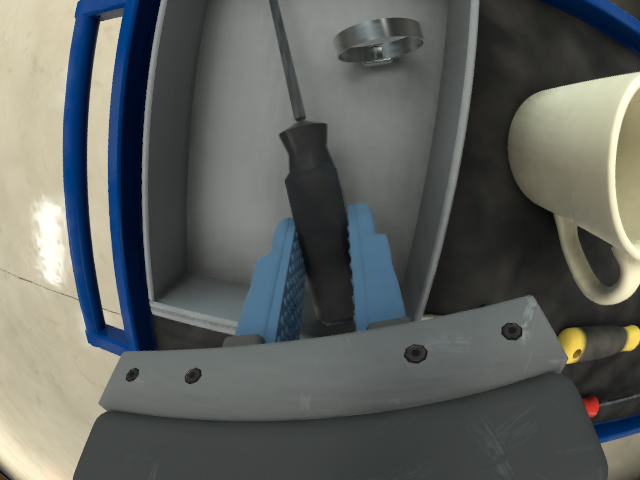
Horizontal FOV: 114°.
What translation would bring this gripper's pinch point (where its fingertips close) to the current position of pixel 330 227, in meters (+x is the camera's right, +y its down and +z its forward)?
(0.001, 0.000, -0.020)

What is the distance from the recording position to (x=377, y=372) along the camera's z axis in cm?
5.8

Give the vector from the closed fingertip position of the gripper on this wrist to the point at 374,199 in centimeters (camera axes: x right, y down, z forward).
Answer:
(2.8, -1.7, 2.8)

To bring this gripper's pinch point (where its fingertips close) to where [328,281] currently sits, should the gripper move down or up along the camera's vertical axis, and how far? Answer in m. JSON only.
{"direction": "down", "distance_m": 0.024}

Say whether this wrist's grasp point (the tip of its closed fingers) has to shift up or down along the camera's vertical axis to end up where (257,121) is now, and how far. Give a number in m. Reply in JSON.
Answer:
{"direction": "up", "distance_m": 0.062}

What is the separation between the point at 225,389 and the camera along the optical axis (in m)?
0.063

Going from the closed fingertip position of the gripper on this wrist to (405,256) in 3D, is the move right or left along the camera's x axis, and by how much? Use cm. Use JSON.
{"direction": "right", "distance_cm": 4.8}

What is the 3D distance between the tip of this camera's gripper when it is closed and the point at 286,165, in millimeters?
51

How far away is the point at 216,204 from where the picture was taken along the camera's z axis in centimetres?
19.3

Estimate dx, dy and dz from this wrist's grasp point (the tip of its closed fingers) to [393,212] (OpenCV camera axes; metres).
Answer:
(0.039, -0.010, 0.029)

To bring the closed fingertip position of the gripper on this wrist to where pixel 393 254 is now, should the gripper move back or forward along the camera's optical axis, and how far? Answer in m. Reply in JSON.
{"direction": "forward", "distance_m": 0.037}

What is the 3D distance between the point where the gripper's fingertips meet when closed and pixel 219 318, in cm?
7.6

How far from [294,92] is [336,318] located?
0.104m

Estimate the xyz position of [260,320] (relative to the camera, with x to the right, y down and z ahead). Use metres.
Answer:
(-0.018, 0.025, 0.096)

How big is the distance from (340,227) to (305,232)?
0.015m

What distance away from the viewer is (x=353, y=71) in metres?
0.161

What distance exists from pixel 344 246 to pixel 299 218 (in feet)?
0.073

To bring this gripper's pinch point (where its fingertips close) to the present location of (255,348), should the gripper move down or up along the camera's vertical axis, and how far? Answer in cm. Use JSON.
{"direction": "down", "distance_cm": 3.1}

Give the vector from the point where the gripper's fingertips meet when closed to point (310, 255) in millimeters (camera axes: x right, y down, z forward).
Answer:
(-7, 12, -17)

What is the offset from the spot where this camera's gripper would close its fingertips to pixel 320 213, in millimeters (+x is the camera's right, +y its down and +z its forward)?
(-3, -5, -21)
